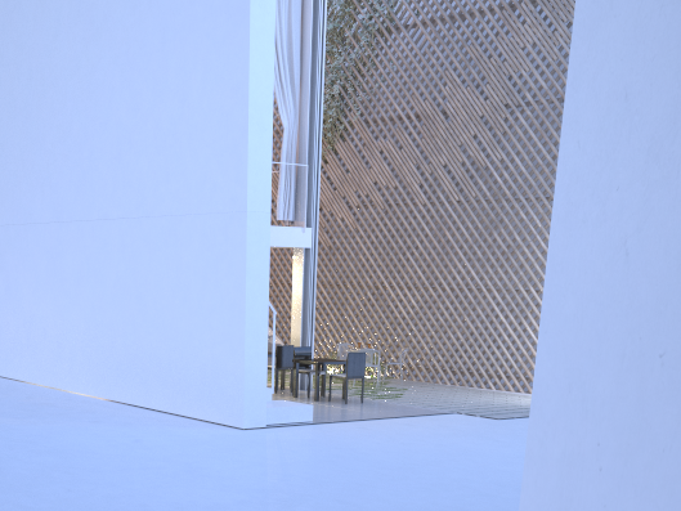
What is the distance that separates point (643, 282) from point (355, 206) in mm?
9526

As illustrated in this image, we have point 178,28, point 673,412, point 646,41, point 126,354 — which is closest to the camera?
point 673,412

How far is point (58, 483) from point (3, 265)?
5658 mm

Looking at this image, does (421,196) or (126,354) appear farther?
(421,196)

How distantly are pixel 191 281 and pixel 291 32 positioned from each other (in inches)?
116

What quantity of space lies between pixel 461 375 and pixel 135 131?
13.8 feet

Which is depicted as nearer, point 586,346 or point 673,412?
point 673,412

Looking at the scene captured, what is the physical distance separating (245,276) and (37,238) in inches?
127

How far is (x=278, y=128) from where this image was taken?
1307 cm

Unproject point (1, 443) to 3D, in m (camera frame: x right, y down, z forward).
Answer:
(-2.09, 1.06, 6.54)

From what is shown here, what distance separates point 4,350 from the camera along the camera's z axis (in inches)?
419

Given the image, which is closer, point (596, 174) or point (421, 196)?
point (596, 174)

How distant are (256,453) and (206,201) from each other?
81.4 inches

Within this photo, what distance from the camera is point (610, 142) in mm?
2854

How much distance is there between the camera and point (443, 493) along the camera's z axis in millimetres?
5369

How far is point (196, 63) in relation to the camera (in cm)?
796

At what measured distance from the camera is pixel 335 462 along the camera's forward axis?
20.4ft

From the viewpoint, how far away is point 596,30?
292cm

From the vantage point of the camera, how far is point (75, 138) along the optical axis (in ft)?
30.7

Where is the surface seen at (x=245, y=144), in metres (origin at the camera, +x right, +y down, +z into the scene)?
(-0.62, -0.65, 7.51)

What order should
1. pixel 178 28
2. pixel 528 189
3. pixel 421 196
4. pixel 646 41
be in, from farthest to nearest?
pixel 421 196 > pixel 528 189 > pixel 178 28 > pixel 646 41

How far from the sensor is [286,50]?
33.5ft

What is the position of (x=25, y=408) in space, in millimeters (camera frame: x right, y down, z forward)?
(-2434, 1081, 8302)
